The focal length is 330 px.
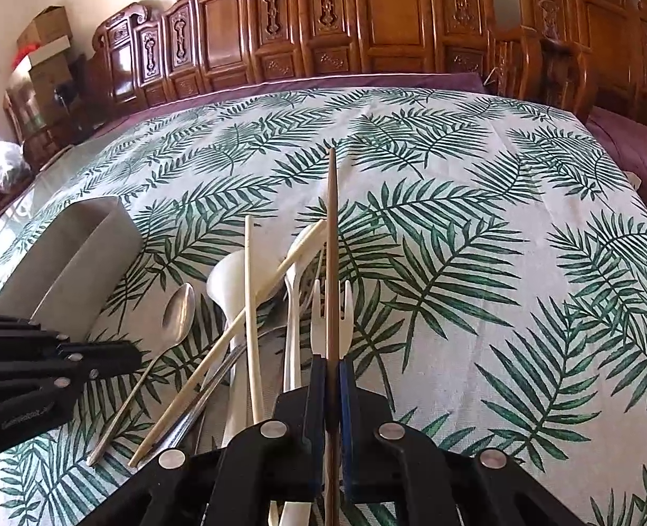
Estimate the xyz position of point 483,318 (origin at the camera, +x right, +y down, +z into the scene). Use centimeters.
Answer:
(9.6, 3.2, 17.7)

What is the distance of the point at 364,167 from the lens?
1.029 ft

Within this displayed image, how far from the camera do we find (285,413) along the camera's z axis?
3.46 inches

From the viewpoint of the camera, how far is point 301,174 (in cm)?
32.1

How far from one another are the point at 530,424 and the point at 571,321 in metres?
0.078

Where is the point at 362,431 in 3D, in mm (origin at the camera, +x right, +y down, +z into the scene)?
(10, 45, 79)

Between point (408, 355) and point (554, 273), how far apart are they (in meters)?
0.127

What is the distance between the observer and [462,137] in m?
0.342

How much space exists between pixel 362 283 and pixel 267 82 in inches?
49.08

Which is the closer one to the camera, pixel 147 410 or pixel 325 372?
pixel 325 372

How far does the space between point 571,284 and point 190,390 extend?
0.256 metres

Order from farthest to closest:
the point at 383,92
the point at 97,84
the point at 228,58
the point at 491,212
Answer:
the point at 97,84
the point at 228,58
the point at 383,92
the point at 491,212

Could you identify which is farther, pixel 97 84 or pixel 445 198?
pixel 97 84

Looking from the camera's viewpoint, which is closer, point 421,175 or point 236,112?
point 421,175

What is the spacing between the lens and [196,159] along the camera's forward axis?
15.99 inches

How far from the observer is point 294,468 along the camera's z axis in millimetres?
68

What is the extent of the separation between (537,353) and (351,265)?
135 mm

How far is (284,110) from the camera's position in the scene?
48.7 cm

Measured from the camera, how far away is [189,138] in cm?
47.8

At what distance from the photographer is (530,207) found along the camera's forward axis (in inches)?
9.48

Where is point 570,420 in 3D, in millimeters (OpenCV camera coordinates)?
(132, 81, 121)

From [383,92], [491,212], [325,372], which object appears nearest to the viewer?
[325,372]

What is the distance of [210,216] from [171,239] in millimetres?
43
